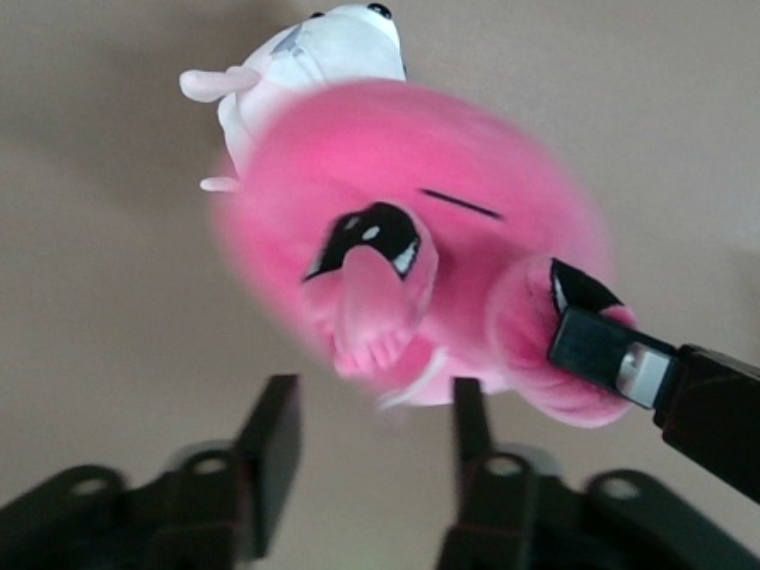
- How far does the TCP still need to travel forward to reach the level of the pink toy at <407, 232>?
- Projected onto the approach axis, the distance from the fingertips to the pink toy at <407, 232> comes to 7.8 cm.
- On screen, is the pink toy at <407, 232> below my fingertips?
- No.
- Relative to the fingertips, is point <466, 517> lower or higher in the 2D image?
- Point <466, 517> is lower in the 2D image.
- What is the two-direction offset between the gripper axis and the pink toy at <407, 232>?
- To center the pink toy at <407, 232> on the tool axis, the gripper moves 0.7 cm right and 3.9 cm up.
